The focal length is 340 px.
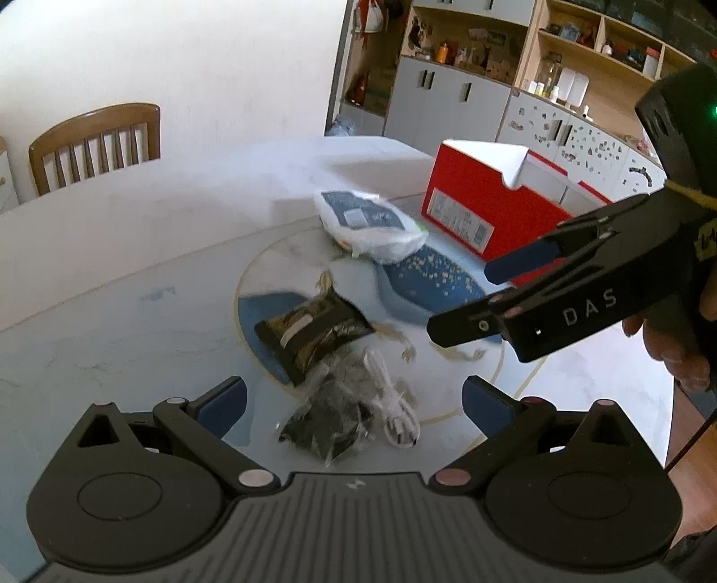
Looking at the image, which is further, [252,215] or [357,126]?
[357,126]

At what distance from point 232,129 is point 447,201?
1.013m

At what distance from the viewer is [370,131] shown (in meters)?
2.651

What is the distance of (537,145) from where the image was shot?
167.3 cm

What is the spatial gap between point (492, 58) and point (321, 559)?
8.919 ft

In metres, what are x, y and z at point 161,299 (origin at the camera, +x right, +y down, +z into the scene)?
(-0.163, 0.001, 0.248)

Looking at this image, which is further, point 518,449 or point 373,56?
point 373,56

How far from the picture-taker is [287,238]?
0.342 m

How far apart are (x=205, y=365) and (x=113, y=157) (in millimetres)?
1035

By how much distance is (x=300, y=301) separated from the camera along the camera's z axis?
0.913ft

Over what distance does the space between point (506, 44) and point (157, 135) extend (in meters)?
2.343

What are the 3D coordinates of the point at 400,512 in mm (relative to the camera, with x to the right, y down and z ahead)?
(8, 38, 50)

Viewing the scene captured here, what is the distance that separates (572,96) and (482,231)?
2104mm

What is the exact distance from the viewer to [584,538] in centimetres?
3.5

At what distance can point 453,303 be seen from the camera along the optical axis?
0.314 m

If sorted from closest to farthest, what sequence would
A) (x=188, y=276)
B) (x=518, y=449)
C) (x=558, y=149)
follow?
(x=518, y=449)
(x=188, y=276)
(x=558, y=149)

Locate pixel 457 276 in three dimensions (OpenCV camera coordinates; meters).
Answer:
(0.111, -0.023, 0.350)

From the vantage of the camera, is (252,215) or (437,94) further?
(437,94)

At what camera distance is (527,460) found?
6.1cm

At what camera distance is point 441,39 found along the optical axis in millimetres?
2049

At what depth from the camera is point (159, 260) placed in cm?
28.3

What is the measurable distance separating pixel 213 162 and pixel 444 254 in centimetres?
37.8

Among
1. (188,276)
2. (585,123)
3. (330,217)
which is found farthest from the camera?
(585,123)
